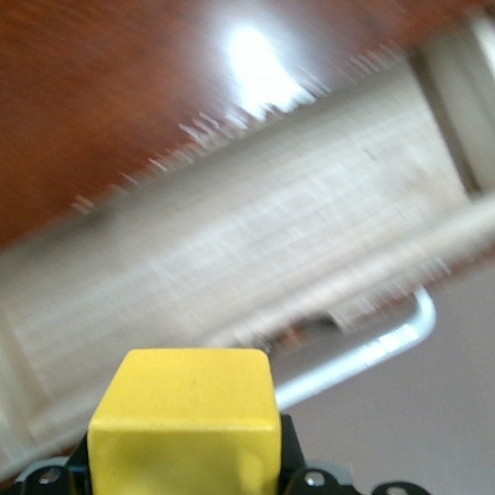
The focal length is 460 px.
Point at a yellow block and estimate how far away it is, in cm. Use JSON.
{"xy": [186, 439], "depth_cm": 12.4}
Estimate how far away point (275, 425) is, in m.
0.126
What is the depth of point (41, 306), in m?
0.280
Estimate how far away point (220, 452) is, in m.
0.124
